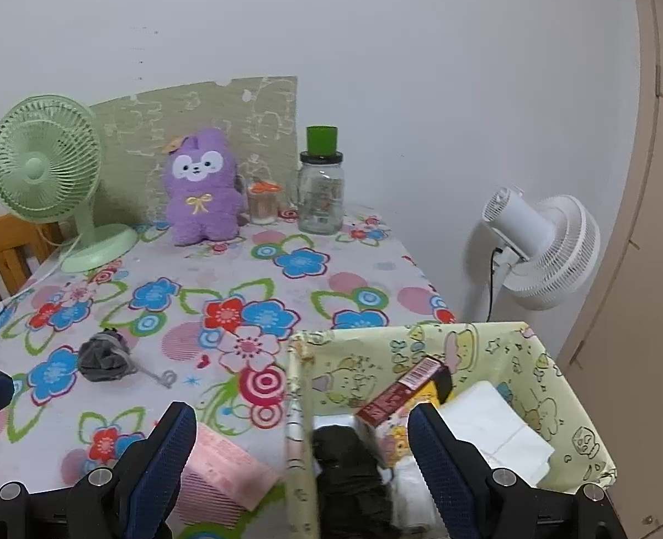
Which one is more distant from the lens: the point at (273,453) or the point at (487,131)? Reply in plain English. Of the pair the point at (273,453) and the point at (487,131), the one farther out is the point at (487,131).
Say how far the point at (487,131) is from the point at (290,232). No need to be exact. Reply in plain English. The point at (487,131) and the point at (290,232) are 53 centimetres apart.
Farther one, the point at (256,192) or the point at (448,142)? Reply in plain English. Depth comparison of the point at (256,192) and the point at (448,142): the farther is the point at (448,142).
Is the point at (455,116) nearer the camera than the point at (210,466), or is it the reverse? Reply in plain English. Measured from the camera, the closer of the point at (455,116) and the point at (210,466) is the point at (210,466).
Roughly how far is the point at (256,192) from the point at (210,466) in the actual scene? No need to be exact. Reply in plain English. From the point at (256,192) to the point at (210,466) it is 46 centimetres.
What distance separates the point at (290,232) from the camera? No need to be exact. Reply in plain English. The distance between the lens and the point at (290,232) is 61 centimetres.
